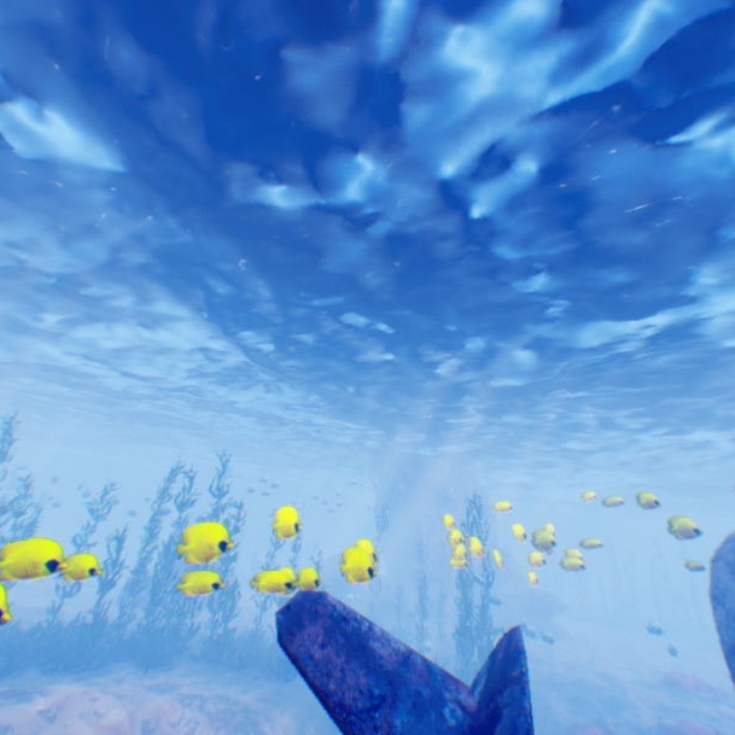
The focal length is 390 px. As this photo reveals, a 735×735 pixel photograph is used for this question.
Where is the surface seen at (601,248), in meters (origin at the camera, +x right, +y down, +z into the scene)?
(6.20, -3.17, 10.06)

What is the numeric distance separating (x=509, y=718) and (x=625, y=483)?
42074 millimetres

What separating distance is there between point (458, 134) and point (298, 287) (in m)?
7.29

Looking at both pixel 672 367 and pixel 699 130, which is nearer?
pixel 699 130

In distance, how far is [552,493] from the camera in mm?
48022

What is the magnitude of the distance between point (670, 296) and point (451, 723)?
1260cm

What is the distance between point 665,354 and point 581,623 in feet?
114

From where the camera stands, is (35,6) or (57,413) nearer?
(35,6)

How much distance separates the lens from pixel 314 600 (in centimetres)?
473

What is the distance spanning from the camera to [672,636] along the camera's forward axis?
3536 centimetres

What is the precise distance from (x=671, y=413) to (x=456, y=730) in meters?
22.0

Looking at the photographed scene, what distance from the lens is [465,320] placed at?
46.1ft

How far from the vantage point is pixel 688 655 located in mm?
27594

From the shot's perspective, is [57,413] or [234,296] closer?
[234,296]

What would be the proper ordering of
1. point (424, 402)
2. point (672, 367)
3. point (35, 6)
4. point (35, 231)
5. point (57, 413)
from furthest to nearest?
point (57, 413), point (424, 402), point (672, 367), point (35, 231), point (35, 6)

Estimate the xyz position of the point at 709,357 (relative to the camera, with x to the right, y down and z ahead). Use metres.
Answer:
(13.02, -0.39, 14.51)

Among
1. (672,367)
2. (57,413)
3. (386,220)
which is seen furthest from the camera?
(57,413)

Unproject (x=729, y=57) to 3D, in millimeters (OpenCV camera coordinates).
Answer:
(5823, -4992, 6030)

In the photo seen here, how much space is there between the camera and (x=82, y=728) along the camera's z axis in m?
8.86

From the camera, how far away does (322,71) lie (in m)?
6.95

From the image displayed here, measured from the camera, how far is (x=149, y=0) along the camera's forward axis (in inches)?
247

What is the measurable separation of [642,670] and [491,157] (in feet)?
95.2

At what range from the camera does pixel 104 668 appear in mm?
14091
